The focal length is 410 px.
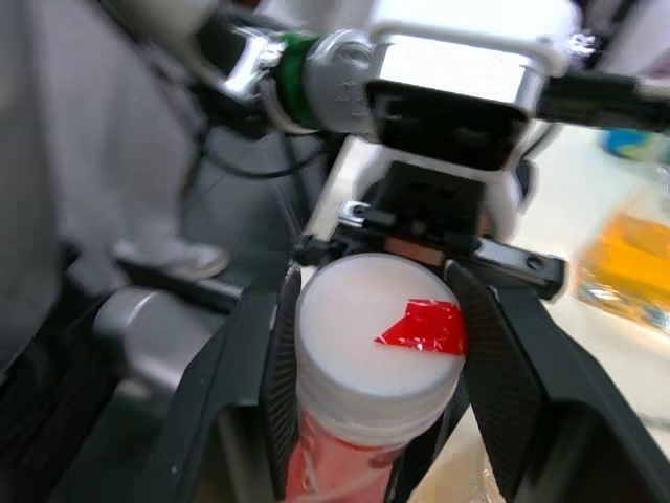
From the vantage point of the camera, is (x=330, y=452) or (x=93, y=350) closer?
(x=330, y=452)

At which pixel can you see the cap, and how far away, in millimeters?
(378,341), 83 millimeters

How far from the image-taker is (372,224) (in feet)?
0.436

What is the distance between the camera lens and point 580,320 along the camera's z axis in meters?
0.338

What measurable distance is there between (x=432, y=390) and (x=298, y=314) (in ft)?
0.101

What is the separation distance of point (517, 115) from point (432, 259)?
1.94 inches

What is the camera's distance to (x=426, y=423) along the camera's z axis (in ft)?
0.298

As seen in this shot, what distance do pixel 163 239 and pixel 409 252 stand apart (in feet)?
3.213

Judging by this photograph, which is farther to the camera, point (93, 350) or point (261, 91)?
point (93, 350)

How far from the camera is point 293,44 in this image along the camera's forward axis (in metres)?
0.257

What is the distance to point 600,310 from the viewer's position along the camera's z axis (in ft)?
1.142

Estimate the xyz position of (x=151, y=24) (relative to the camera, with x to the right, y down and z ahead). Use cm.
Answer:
(-10.6, -12.9, 23.6)

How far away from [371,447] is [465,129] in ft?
0.263

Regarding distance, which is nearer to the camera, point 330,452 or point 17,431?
point 330,452

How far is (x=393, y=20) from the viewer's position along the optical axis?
0.098 meters

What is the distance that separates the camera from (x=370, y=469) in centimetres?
9.7

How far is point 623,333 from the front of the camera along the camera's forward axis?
0.334 meters

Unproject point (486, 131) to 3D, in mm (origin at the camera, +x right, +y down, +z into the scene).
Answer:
(38, -29, 101)
